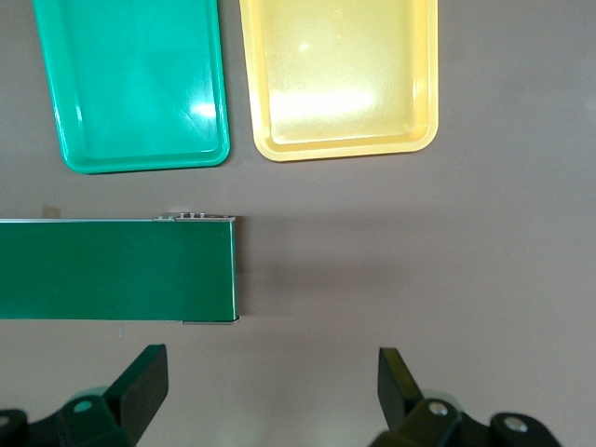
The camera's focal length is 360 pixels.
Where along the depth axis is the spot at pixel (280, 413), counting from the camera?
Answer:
approx. 63.4cm
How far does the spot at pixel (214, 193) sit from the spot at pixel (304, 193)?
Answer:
approx. 13.9cm
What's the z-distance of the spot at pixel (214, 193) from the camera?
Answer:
approx. 56.2cm
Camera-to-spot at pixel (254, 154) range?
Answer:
approx. 54.9cm
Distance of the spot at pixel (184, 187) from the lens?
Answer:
approx. 56.1cm
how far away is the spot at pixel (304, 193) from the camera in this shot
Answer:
approx. 55.9cm
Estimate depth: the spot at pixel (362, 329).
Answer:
approx. 60.0cm
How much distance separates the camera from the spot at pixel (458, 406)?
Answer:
approx. 62.6cm
